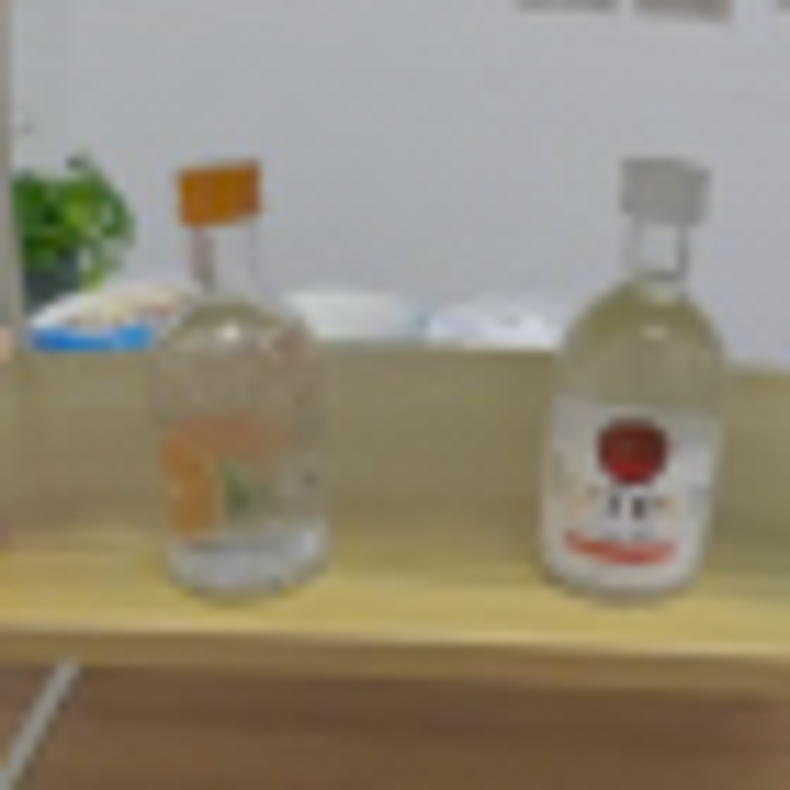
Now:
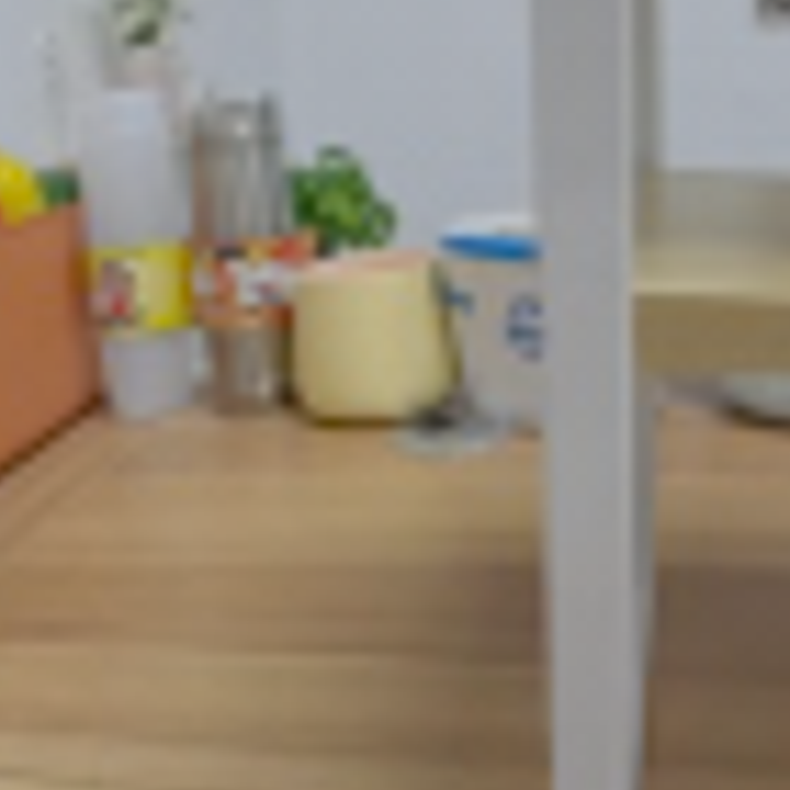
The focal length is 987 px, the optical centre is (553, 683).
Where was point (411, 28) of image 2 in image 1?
[190, 16]
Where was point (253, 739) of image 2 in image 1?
out of view
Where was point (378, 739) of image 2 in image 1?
out of view
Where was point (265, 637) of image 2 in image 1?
out of view
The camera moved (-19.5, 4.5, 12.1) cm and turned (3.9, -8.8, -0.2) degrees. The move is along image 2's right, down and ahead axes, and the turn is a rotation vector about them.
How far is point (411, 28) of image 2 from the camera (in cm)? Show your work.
In image 1: (190, 16)
Lens distortion: too large to triangulate
Estimated depth: about 158.8 cm
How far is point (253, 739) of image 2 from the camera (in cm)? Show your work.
In image 1: out of view, so can't triangulate
Estimated depth: about 30.5 cm
